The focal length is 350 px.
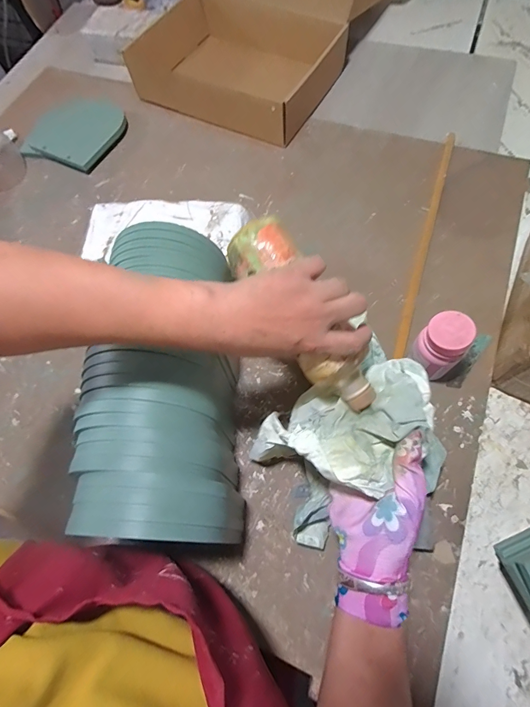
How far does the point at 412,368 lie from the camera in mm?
346

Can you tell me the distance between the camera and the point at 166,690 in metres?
0.202

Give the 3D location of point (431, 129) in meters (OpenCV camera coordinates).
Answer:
(0.326, -0.437, 0.684)

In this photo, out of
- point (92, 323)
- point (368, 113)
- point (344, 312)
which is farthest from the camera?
point (368, 113)

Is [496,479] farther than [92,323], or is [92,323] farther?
[496,479]

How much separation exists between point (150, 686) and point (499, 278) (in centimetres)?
62.2

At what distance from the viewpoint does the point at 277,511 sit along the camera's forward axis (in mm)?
436

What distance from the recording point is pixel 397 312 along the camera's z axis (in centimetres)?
52.5

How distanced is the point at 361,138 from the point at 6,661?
812 millimetres

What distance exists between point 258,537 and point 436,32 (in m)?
1.083

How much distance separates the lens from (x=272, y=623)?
39.1cm

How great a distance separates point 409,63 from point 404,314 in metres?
0.617

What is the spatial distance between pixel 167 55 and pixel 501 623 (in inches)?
45.16

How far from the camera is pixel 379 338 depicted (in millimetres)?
508

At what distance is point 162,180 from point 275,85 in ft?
1.545

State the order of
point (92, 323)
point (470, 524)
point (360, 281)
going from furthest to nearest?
point (360, 281), point (470, 524), point (92, 323)

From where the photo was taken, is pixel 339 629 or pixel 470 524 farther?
pixel 470 524

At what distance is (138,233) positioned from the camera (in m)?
0.400

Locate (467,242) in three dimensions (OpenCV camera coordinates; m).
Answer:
(0.331, -0.181, 0.570)

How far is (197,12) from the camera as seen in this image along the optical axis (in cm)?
77.4

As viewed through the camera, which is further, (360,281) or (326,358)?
(360,281)

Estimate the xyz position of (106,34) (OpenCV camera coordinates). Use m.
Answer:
(-0.355, -0.717, 0.803)

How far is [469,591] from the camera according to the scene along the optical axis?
0.398 metres
